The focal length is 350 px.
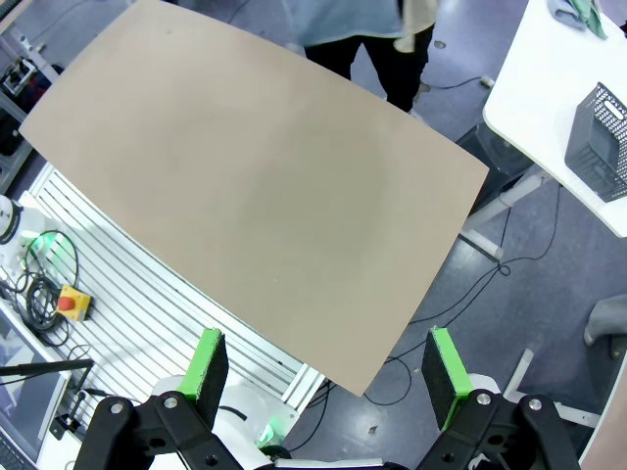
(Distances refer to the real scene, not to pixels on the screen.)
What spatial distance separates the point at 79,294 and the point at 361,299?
693 mm

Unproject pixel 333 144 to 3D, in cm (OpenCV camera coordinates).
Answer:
(4.2, -21.7, 77.1)

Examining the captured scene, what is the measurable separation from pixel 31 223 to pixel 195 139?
55.6 centimetres

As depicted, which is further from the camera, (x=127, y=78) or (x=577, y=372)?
(x=577, y=372)

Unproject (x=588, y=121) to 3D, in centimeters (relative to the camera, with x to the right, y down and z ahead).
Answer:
(74.2, -32.5, 71.9)

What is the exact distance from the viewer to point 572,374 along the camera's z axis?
1516mm

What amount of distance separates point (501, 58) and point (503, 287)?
153.2cm

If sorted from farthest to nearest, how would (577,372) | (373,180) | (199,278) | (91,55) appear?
(577,372)
(91,55)
(373,180)
(199,278)

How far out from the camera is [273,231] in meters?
0.724

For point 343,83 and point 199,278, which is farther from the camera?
point 343,83

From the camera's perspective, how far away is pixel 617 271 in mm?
1637

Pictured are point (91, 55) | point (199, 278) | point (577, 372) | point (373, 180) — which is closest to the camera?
point (199, 278)

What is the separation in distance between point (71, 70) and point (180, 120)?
19.35 inches

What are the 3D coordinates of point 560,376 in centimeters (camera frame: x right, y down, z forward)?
(134.6, 73.6, 151.4)

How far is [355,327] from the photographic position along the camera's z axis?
68.7 cm

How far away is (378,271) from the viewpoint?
713mm

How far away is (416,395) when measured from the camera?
4.990 ft

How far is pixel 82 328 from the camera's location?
795 mm

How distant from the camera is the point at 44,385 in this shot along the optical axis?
69.8 cm

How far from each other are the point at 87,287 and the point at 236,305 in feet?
1.558

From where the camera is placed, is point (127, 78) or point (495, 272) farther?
point (495, 272)

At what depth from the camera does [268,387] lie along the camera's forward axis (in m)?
0.782

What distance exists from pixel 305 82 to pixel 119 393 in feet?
3.008
